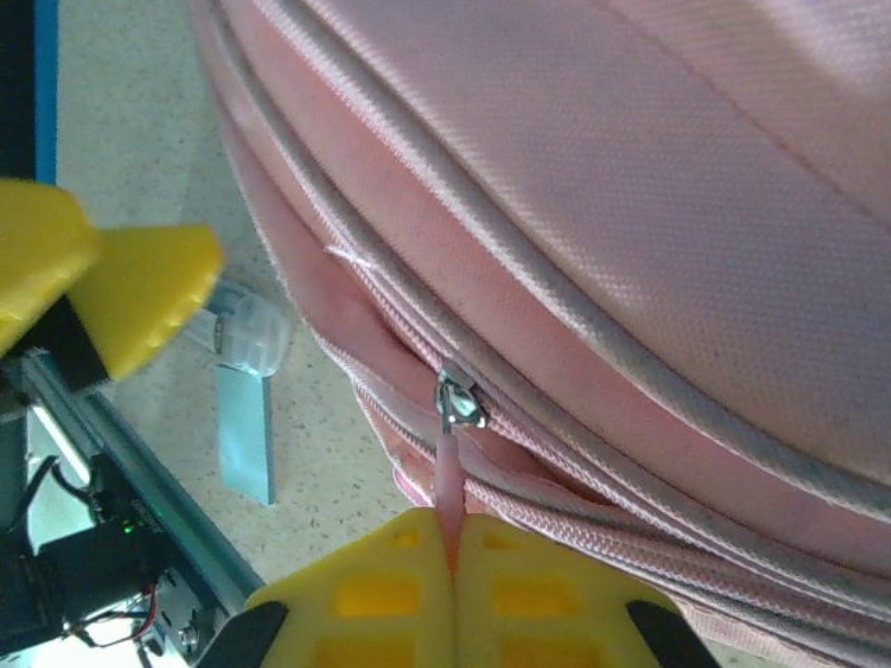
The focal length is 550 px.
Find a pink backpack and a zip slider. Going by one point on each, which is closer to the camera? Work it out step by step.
Pink backpack: pixel (599, 219), depth: about 10.9 cm
Zip slider: pixel (455, 402), depth: about 14.5 cm
Compare the depths: 10.9 < 14.5
Answer: pink backpack
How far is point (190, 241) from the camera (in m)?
0.193
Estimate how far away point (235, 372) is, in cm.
32.0
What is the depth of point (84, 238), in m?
0.114
